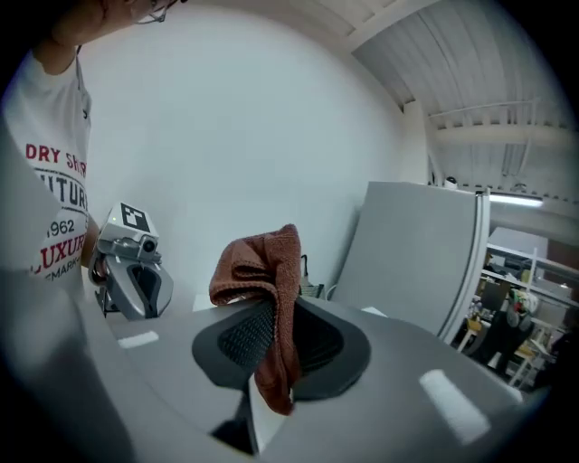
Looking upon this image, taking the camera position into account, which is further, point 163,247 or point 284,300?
point 163,247

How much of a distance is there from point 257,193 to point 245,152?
16.9 centimetres

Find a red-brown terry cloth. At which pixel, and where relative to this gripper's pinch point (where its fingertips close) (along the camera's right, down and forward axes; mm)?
(260, 269), offset (-14, -22, -7)

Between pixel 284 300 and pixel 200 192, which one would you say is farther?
pixel 200 192

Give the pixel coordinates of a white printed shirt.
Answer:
(71, 178)

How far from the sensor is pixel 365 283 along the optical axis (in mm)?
544

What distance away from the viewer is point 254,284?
0.311ft

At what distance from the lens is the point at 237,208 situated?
1.665ft

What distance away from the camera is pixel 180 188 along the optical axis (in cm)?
40.4

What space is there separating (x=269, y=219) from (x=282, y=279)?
485 millimetres

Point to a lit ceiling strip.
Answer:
(518, 201)

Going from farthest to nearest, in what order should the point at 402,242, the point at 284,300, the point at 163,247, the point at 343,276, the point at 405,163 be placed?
1. the point at 405,163
2. the point at 343,276
3. the point at 402,242
4. the point at 163,247
5. the point at 284,300

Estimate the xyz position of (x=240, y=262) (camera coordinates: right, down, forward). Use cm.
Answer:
(-3.7, 2.6, 9.9)

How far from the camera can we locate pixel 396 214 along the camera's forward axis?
19.68 inches

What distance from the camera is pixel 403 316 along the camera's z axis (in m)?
0.39

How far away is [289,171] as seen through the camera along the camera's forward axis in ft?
1.87

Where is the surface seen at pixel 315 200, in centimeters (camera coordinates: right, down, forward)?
(13.0, -13.8, 65.1)

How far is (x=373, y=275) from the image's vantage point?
526mm

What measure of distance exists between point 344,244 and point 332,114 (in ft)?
2.50

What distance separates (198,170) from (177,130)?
182 mm
